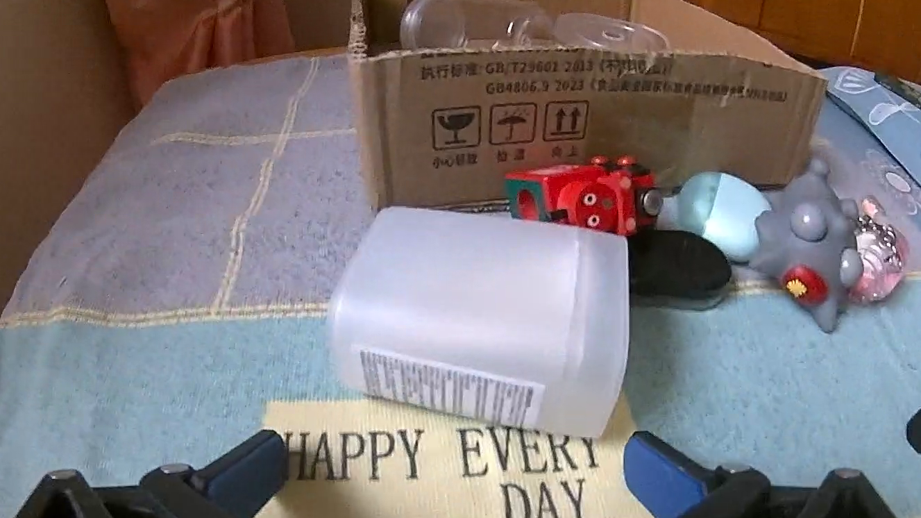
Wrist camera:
Question: The frosted white plastic jar less wide than 10 centimetres?
Answer: yes

Question: What's the length of the vector from the cardboard box at (573,119) to the frosted white plastic jar at (483,320)? (Unit: centimetres)
Answer: 12.1

Question: Which of the frosted white plastic jar and the red toy block is the camera farther from?
Answer: red toy block

Question: the depth at the black lid? (Unit: centimetres)
Answer: 19.7

Question: Along the viewing direction, how far away is the pink keychain bottle? (Unit: centimetres)
Answer: 18.4

